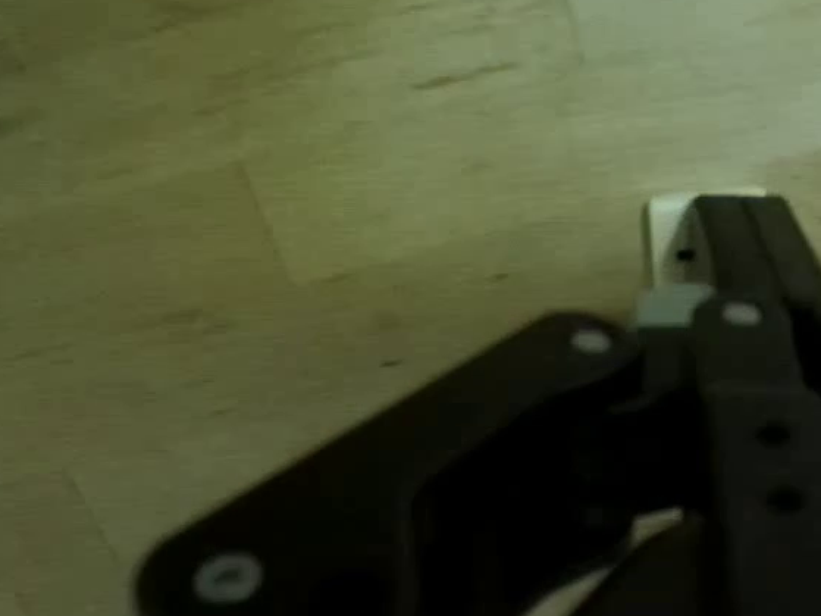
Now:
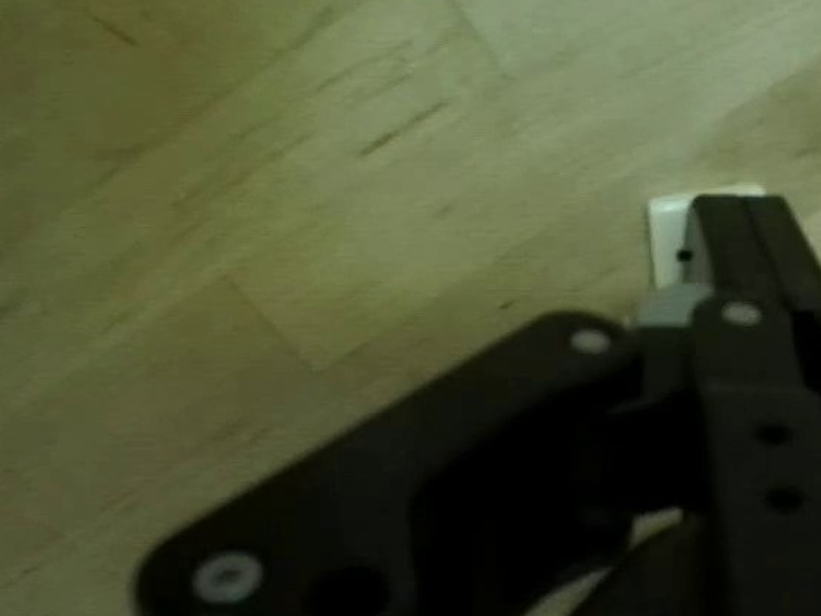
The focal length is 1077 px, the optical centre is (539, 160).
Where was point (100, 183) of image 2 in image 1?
[151, 32]
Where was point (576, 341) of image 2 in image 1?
on the gripper
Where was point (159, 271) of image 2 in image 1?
[176, 137]
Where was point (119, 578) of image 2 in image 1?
[19, 430]
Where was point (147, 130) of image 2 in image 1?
out of view
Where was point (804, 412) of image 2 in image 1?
on the gripper
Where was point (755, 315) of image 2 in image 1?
on the gripper
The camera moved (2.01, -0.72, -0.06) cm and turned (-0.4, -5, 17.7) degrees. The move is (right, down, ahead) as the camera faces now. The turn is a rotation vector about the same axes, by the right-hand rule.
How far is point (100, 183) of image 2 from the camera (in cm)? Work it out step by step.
Match in image 1: (151, 32)
Lens distortion: small
Corrected for the turn = (151, 32) rotated by (0.4, 5, -17.7) degrees = (232, 135)
Shift in x = 232 - 100 = 132 px
Pixels from centre = 232 - 539 = -307 px
Depth = (focal length * move right - pixels from centre * move ahead) / shift = (1077 * 2.01 - (-307) * (-0.06)) / 132 = (2164.77 - 18.42) / 132 = 2146.35 / 132 = 16.3 cm
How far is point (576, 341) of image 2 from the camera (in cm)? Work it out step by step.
Match in image 1: it moves with the camera, so can't triangulate
Estimated depth: about 11.9 cm
